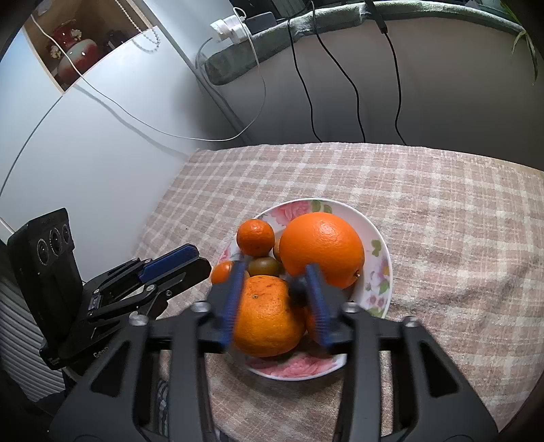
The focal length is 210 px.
Operator: Which of the spot at (151, 145) and the spot at (278, 321) is at the greater distance from the camera?
(A) the spot at (151, 145)
(B) the spot at (278, 321)
Robot: A
Operator: Which is the more distant of the spot at (262, 166) and the spot at (267, 204)?
(A) the spot at (267, 204)
(B) the spot at (262, 166)
Robot: B
Operator: Tell me the distance from the viewpoint to the spot at (371, 298).
(A) 5.7 inches
(B) 9.4 inches
(C) 3.4 inches
Robot: A
